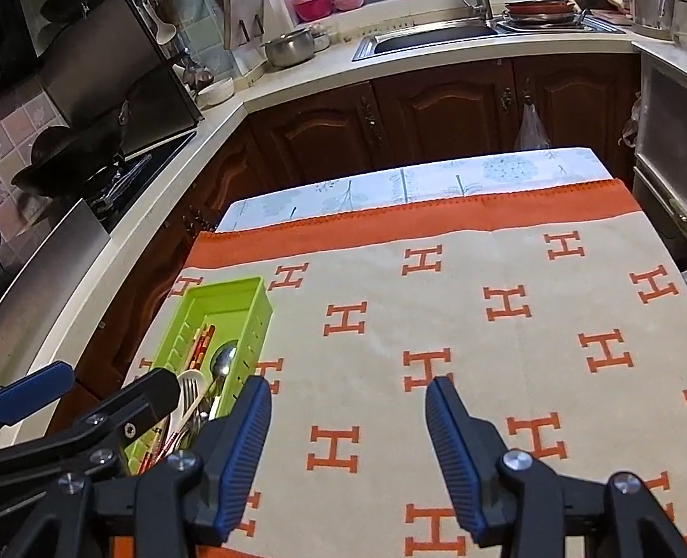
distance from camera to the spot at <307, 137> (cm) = 101.9
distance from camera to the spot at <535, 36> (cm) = 76.5
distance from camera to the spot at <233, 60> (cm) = 103.2
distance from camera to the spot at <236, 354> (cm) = 37.3
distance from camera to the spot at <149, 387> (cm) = 13.4
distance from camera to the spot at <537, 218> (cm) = 44.9
